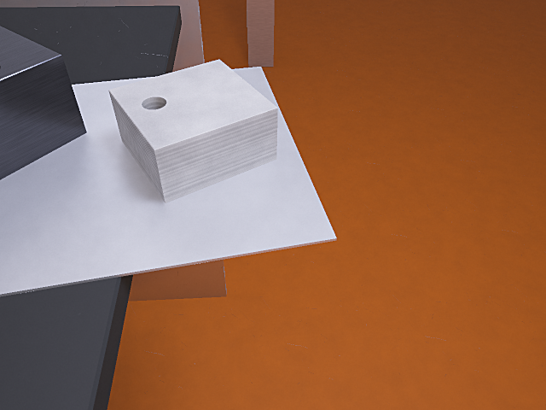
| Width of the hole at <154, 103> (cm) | 1.9 |
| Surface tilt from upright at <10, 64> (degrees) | 90 |
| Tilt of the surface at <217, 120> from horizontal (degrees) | 0 |
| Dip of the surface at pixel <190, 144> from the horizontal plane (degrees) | 90 |
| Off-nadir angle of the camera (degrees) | 46 |
